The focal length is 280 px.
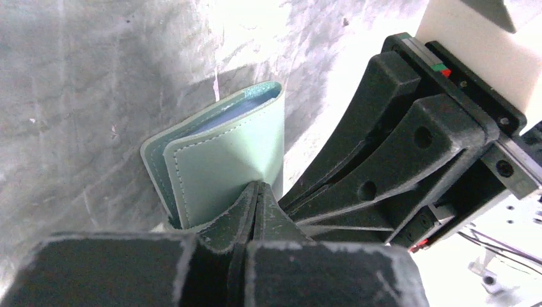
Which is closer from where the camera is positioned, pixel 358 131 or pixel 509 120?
pixel 509 120

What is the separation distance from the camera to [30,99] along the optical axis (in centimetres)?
7.8

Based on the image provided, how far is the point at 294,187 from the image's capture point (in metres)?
0.15

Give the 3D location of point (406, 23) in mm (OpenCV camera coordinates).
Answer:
(144, -138, 288)

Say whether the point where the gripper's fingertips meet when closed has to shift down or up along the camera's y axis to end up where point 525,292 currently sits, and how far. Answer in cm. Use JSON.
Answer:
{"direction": "down", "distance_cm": 31.0}

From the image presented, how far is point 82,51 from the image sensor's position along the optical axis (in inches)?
3.28

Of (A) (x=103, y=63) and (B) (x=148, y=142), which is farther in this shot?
(B) (x=148, y=142)

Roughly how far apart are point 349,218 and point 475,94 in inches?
3.14

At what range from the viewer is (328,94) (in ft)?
0.71

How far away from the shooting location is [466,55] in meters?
0.10

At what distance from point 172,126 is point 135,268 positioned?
0.10 meters

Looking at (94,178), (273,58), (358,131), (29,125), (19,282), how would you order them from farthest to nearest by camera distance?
(273,58) > (358,131) > (94,178) > (29,125) > (19,282)

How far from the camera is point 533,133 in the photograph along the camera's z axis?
11.5cm

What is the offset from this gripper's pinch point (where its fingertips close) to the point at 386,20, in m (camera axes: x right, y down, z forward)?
(0.110, -0.138, 0.096)

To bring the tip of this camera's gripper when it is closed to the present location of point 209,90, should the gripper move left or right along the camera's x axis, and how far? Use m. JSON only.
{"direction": "left", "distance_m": 0.022}

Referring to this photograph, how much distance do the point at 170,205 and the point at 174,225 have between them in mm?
11

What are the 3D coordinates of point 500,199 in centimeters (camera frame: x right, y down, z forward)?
(8.9, 1.7, 10.6)

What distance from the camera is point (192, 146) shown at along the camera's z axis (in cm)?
10.6

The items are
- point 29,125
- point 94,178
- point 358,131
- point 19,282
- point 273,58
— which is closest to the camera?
point 19,282

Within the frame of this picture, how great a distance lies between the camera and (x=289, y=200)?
0.480 feet

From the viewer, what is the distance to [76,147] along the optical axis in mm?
93

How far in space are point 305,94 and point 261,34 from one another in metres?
0.06

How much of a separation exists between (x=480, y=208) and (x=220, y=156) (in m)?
0.11

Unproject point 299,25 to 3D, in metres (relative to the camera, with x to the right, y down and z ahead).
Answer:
(0.017, -0.073, 0.156)

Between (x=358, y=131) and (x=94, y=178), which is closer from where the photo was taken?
(x=94, y=178)

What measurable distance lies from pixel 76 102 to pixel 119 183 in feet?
0.12

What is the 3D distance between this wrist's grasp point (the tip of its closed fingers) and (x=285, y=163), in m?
0.06
